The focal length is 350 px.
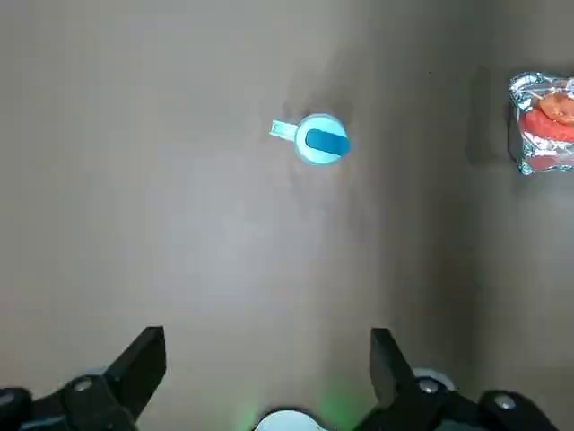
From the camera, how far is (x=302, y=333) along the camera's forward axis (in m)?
0.681

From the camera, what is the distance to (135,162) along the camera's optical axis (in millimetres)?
616

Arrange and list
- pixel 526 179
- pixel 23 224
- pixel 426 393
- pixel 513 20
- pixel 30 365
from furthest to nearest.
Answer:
pixel 30 365
pixel 23 224
pixel 526 179
pixel 513 20
pixel 426 393

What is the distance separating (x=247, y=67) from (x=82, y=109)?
0.971 ft

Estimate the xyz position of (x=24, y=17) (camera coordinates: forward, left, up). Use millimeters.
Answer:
(567, 431, 332)

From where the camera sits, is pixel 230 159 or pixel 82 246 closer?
pixel 230 159

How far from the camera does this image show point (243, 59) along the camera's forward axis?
0.572m

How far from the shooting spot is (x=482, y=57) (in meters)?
0.560

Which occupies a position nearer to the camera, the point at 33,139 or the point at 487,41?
the point at 487,41

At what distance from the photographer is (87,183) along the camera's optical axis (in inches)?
24.70

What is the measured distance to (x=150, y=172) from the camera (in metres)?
0.620

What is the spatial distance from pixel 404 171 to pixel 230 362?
498 mm

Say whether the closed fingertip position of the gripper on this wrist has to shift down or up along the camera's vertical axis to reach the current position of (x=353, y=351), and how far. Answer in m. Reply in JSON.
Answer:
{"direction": "down", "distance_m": 0.209}

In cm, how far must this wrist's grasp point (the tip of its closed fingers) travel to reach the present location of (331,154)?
30.3

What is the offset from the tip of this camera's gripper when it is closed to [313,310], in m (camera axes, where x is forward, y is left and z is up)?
(0.513, -0.056, -0.122)

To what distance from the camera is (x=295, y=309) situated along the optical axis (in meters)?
0.670

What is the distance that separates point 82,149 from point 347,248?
19.92 inches

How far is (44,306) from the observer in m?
0.686

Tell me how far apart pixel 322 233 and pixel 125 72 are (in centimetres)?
43.7

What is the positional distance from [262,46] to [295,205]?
0.270 meters

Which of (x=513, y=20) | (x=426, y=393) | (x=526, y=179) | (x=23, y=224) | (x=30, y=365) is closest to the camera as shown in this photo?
(x=426, y=393)

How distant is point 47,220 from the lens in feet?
2.116

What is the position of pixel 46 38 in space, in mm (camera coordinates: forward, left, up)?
(573, 402, 302)

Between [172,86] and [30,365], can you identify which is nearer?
[172,86]

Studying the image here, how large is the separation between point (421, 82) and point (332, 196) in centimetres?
23.9

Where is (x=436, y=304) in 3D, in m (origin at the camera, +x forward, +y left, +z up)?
(0.658, -0.281, -0.160)

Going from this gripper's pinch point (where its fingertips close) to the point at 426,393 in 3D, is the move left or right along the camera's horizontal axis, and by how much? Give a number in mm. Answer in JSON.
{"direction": "right", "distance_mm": 45}
